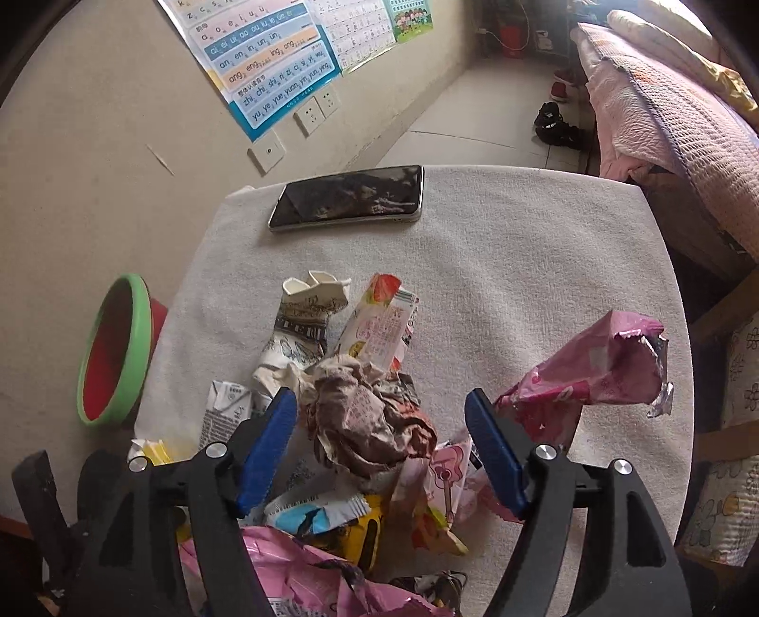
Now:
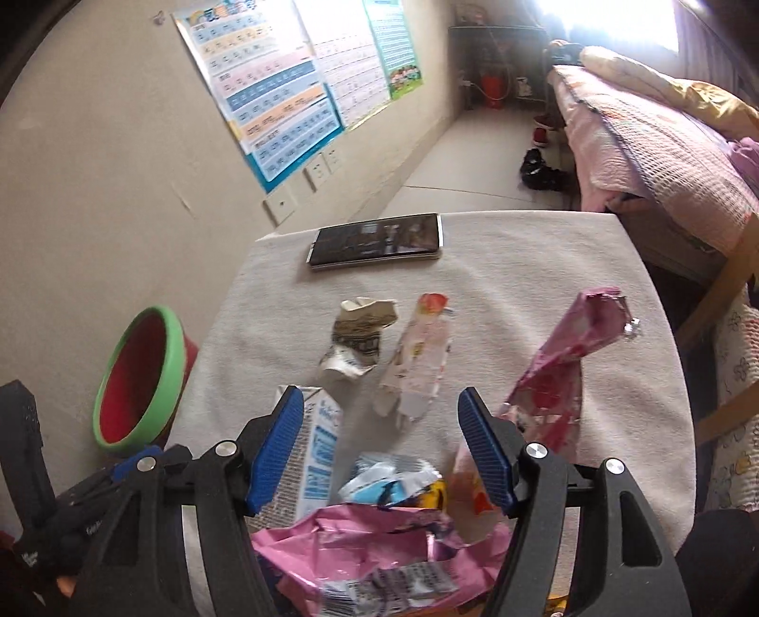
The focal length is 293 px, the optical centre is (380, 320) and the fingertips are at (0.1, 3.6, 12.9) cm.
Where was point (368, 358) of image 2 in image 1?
[315, 347]
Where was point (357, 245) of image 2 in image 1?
[324, 204]
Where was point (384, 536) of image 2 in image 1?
[305, 566]
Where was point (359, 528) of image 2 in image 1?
[279, 553]
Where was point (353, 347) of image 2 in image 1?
[298, 334]
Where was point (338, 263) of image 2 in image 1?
[301, 225]
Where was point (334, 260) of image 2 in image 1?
[297, 221]
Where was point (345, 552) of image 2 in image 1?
[269, 571]
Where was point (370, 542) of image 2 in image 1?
[291, 568]
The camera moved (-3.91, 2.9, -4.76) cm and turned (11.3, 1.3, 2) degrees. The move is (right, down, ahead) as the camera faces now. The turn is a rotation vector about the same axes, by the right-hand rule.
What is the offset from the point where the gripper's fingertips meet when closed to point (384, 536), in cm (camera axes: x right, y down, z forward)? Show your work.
Match in image 1: (305, 566)
Lens distortion: too large to triangulate
Depth by eye ~ 12.6 cm
Right of the camera ~ 0.3 cm
Down from the camera ~ 11.6 cm
From the fingertips = (right, down, depth) - fingertips = (0.3, 11.6, 12.6) - (0.1, 3.6, 12.9) = (0.2, 8.0, -0.3) cm
Would closing now pinch that exact spot? no
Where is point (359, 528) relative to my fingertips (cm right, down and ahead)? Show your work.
Match in image 1: (279, 553)
Lens distortion: too large to triangulate
Depth by eye ~ 13.1 cm
Right of the camera ~ -1.1 cm
Down from the camera ~ 11.4 cm
From the fingertips = (right, down, depth) - fingertips = (-1.1, 11.4, 13.1) - (0.1, 3.6, 12.9) = (-1.2, 7.8, 0.2) cm
Would closing now pinch that exact spot? no
